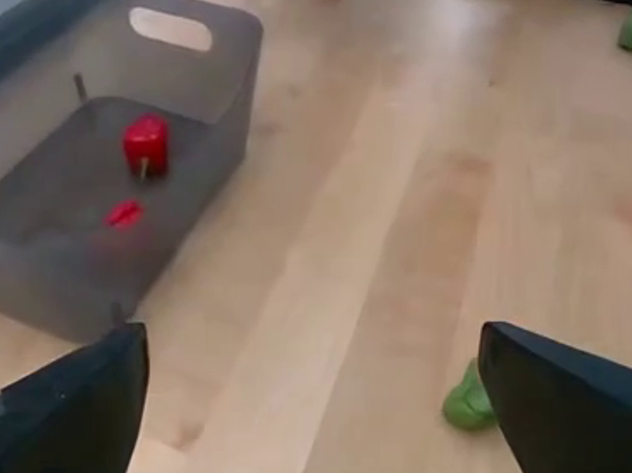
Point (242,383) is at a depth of 0.25 m.
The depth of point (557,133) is 0.40 m.
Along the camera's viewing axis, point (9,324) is 0.25 m out.
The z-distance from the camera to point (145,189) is 0.32 m.
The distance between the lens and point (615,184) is 0.37 m.
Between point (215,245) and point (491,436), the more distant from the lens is point (215,245).
